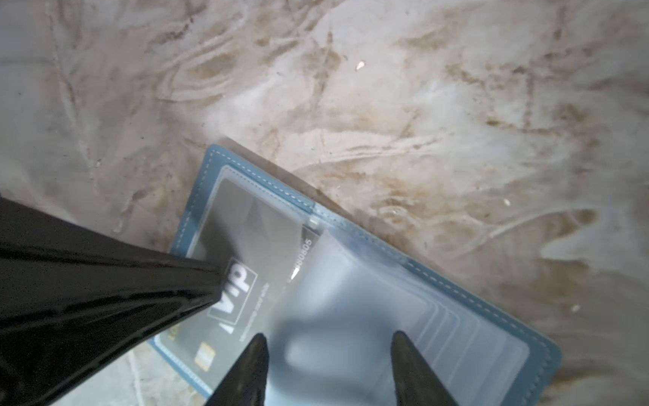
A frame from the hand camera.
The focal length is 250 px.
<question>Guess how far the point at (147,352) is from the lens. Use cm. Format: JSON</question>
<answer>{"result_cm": 14}</answer>
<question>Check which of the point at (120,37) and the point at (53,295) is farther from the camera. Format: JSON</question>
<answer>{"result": "point at (120,37)"}</answer>
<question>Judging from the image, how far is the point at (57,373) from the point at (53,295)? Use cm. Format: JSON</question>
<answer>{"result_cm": 4}</answer>
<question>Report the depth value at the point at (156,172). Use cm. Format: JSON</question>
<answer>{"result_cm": 14}</answer>
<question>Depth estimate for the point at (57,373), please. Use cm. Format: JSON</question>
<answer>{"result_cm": 9}</answer>
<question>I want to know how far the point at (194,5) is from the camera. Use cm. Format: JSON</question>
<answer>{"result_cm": 13}</answer>
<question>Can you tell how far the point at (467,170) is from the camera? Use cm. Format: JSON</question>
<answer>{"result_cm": 10}</answer>
